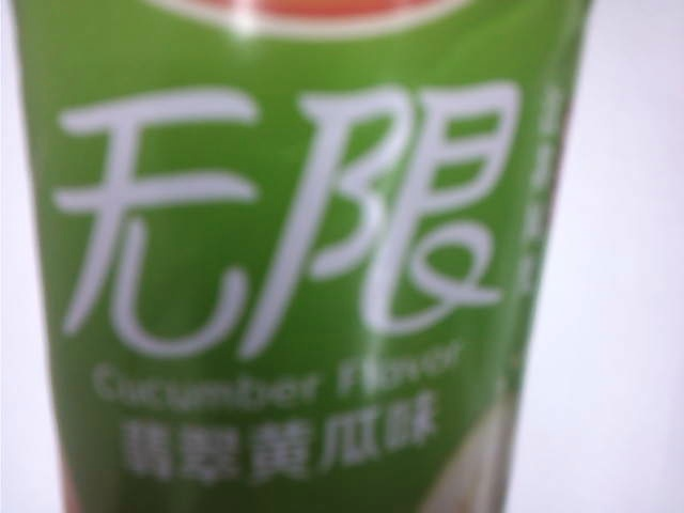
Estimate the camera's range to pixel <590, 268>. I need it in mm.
254 mm

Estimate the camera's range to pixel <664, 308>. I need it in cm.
24.9 cm

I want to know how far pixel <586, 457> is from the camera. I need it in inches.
10.3 in

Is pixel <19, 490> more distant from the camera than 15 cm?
yes

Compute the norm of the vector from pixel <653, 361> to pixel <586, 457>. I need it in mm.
63 mm

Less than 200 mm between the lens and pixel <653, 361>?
no

